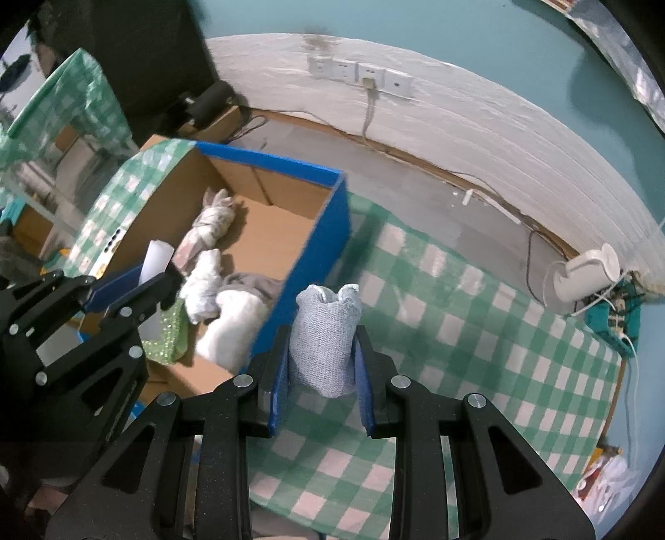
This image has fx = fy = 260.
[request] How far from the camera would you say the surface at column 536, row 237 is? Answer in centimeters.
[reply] Around 67.1cm
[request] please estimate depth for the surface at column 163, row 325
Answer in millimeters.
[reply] Around 284mm
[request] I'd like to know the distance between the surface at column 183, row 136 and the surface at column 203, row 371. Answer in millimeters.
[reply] Around 991mm
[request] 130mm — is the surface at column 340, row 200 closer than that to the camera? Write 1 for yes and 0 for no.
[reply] 0
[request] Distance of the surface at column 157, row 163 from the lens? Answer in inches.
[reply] Around 16.9in
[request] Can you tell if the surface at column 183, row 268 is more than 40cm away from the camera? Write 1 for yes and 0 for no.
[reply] 0
